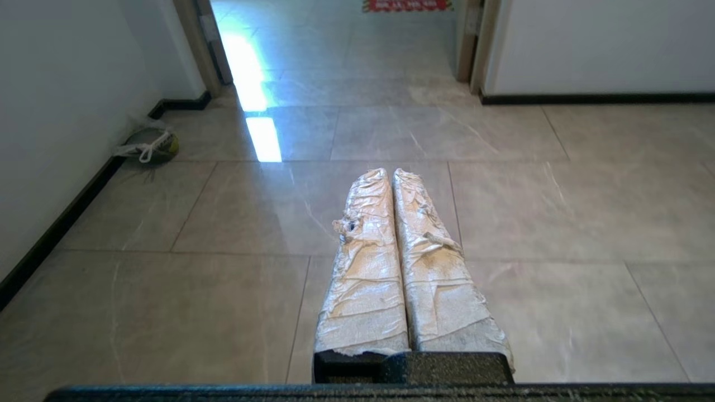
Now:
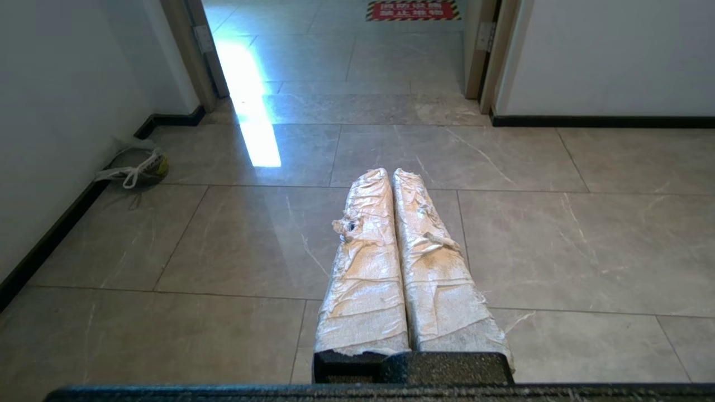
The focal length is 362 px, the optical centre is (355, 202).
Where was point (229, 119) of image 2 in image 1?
[234, 103]
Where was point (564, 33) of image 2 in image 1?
[545, 15]
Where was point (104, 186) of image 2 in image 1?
[120, 163]
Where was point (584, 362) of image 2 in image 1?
[560, 301]
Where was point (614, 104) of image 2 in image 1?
[594, 81]
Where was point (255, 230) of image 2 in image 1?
[262, 198]
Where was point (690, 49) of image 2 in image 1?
[662, 28]
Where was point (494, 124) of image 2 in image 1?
[483, 103]
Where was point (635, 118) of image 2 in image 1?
[615, 94]
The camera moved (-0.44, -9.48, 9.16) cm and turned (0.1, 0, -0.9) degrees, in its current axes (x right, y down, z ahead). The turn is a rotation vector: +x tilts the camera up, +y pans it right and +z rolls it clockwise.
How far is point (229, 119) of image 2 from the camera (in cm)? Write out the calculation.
Match in image 1: (234, 103)
Lens distortion: small
Corrected for the turn = (234, 103) rotated by (-0.1, 0, 0.9) degrees = (236, 102)
Parallax in y = 102 - 119 = -17 px
Pixels from centre = 102 - 202 = -100 px
Depth = (focal length × move down - pixels from centre × move ahead) / parallax = (362 × (-9.48) - (-100) × 9.16) / (-17) = (-3431.76 - (-916)) / (-17) = -2515.76 / (-17) = 148.0 cm
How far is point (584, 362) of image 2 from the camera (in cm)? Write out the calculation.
Match in image 1: (560, 301)
Lens distortion: small
Corrected for the turn = (560, 301) rotated by (-0.1, 0, 0.9) degrees = (559, 305)
Parallax in y = 305 - 362 = -57 px
Pixels from centre = 305 - 202 = 103 px
Depth = (focal length × move down - pixels from centre × move ahead) / parallax = (362 × (-9.48) - 103 × 9.16) / (-57) = (-3431.76 - 943.48) / (-57) = -4375.24 / (-57) = 76.8 cm
